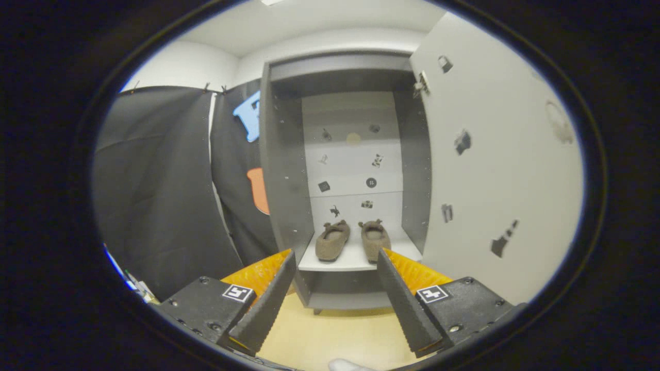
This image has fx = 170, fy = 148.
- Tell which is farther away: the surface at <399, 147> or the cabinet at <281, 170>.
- the surface at <399, 147>
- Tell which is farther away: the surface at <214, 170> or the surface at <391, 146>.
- the surface at <214, 170>
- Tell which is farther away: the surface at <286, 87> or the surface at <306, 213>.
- the surface at <306, 213>
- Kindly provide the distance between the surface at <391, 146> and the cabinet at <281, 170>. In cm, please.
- 41.1cm
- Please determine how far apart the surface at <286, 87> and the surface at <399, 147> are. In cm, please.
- 46.4cm
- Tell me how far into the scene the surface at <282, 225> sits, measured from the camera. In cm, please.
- 39.0cm
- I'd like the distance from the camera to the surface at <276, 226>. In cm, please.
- 36.7cm
